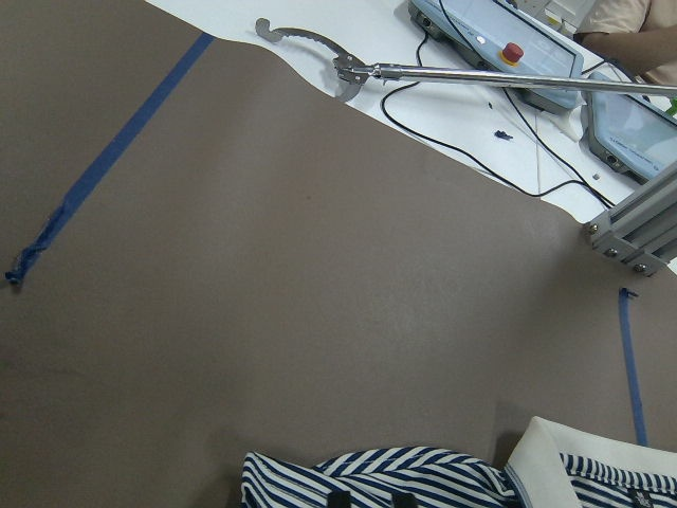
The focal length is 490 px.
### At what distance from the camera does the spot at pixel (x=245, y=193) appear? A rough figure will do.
Roughly 32 centimeters.

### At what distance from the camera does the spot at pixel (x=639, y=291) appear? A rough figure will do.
Roughly 43 centimeters.

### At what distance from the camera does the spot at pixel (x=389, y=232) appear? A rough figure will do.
Roughly 36 centimeters.

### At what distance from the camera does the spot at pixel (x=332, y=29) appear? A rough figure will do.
Roughly 66 centimeters.

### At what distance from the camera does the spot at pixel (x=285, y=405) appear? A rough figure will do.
Roughly 26 centimeters.

